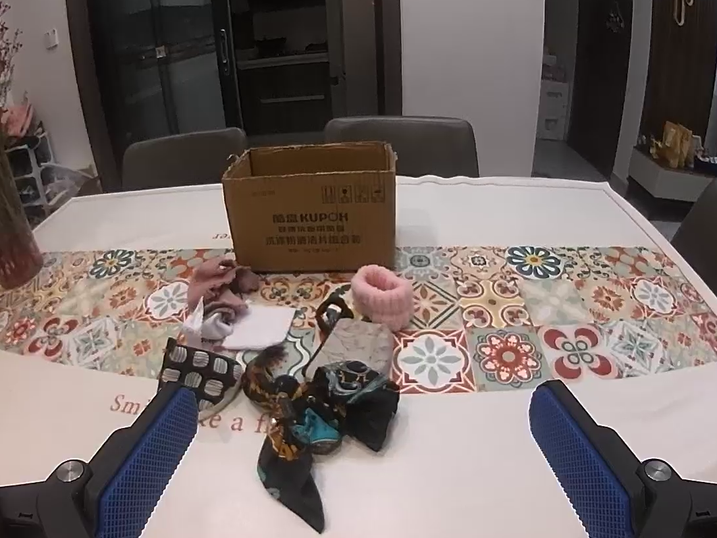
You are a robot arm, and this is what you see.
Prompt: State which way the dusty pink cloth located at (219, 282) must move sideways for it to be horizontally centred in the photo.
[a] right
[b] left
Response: [a] right

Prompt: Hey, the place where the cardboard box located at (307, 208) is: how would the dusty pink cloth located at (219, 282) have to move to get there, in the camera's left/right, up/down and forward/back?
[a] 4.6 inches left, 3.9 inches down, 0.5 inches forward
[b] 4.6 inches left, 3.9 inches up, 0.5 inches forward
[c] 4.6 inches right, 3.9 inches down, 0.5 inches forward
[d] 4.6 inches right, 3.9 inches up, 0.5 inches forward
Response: [d] 4.6 inches right, 3.9 inches up, 0.5 inches forward

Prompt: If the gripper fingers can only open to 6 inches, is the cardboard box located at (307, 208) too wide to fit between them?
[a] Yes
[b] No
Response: [a] Yes

